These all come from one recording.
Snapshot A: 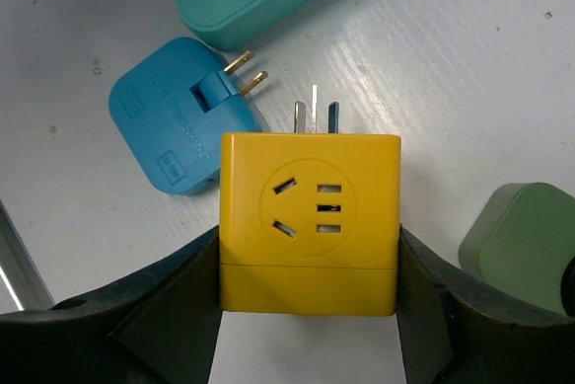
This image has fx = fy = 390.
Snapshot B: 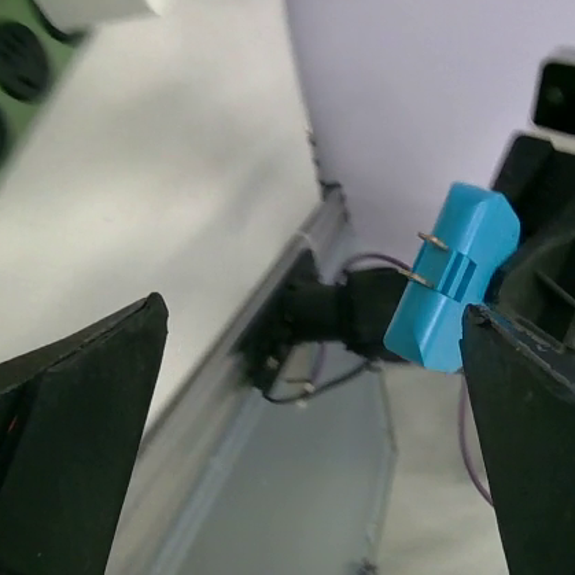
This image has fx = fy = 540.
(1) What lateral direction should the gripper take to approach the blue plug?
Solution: Right.
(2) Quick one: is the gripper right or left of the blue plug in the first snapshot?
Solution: Right.
